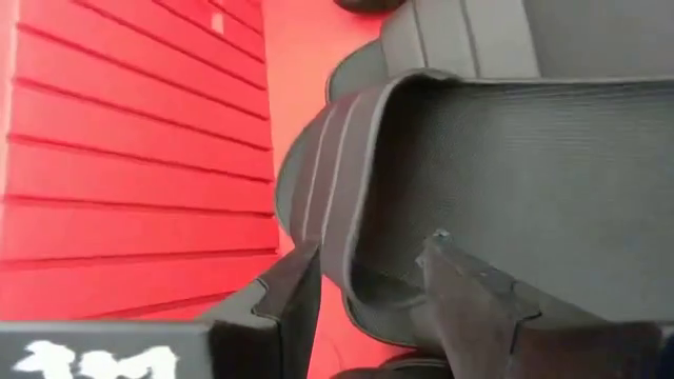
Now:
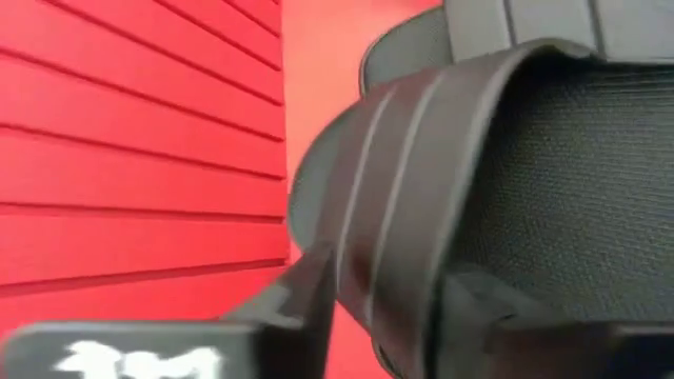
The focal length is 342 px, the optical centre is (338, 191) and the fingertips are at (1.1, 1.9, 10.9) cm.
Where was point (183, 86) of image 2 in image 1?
[182, 107]
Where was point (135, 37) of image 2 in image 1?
[138, 68]
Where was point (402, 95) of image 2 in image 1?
[339, 111]
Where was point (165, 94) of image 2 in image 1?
[167, 113]
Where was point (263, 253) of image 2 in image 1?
[257, 242]
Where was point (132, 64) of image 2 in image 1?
[137, 91]
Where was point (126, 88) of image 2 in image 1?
[133, 110]
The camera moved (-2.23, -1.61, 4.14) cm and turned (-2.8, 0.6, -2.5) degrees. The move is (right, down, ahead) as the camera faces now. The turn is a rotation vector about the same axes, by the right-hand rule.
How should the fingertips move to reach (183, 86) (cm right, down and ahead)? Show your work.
In image 1: (182, 107)
Lens distortion: small
Corrected for the turn = (182, 107) rotated by (2.8, -0.6, 2.5) degrees = (180, 82)
Disparity in y = 82 − 86 = -4 px, too small to triangulate
Depth ≈ 21.2 cm
Right of the camera = (x − centre x) × depth ÷ focal length = (183 − 338) × 21.2 ÷ 342 = -9.6 cm
Down from the camera = (y − centre y) × depth ÷ focal length = (86 − 191) × 21.2 ÷ 342 = -6.5 cm
From the fingertips = (right, down, depth) − fingertips = (-9.6, -6.5, 21.2) − (1.1, 1.9, 10.9) = (-10.7, -8.4, 10.3) cm
Would the fingertips close on that exact spot? no
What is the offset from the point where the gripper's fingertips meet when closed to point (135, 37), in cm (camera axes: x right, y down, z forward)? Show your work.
In image 1: (138, 68)
Lens distortion: small
Corrected for the turn = (138, 68) rotated by (2.8, -0.6, 2.5) degrees = (135, 39)
Disparity in y = 39 − 37 = 2 px, too small to triangulate
Depth ≈ 19.1 cm
Right of the camera ≈ -11.5 cm
Down from the camera ≈ -8.7 cm
From the fingertips = (right, down, depth) − fingertips = (-11.5, -8.7, 19.1) − (1.1, 1.9, 10.9) = (-12.6, -10.6, 8.2) cm
Would the fingertips close on that exact spot? no
